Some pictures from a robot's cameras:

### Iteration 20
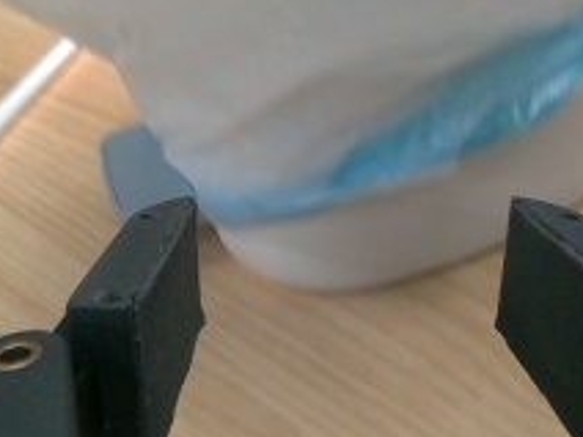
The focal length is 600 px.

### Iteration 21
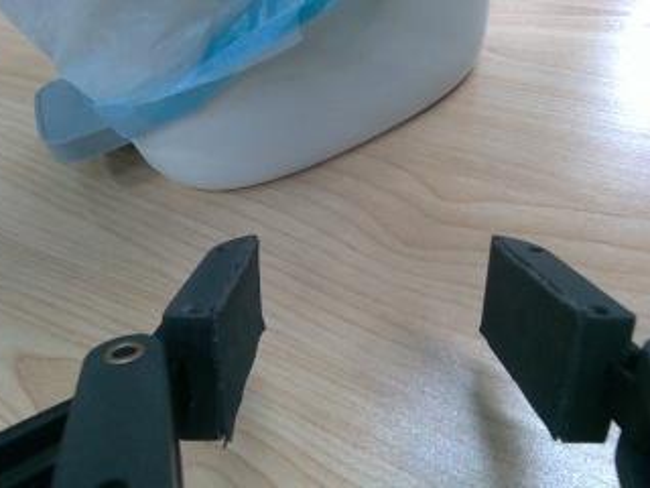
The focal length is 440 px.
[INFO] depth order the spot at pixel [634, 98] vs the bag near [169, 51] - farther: the spot at pixel [634, 98]
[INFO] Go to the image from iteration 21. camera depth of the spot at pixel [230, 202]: 182 millimetres
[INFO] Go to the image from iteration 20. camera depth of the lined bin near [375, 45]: 130 millimetres
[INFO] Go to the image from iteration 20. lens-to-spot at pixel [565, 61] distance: 144 millimetres
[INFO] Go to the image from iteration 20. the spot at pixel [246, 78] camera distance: 137 millimetres
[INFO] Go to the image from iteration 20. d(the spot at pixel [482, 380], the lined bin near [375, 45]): 105 millimetres
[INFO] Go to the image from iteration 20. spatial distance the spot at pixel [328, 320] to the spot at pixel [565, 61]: 108 millimetres
